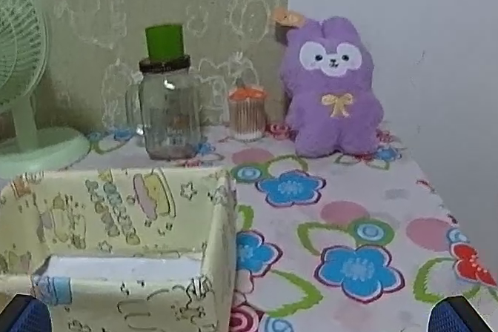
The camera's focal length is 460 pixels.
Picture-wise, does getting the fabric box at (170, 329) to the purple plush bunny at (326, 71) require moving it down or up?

up

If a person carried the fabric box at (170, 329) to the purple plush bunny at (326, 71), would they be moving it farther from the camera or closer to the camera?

farther

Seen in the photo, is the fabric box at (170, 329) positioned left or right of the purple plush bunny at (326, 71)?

left

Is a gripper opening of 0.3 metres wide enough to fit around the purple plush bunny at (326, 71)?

yes

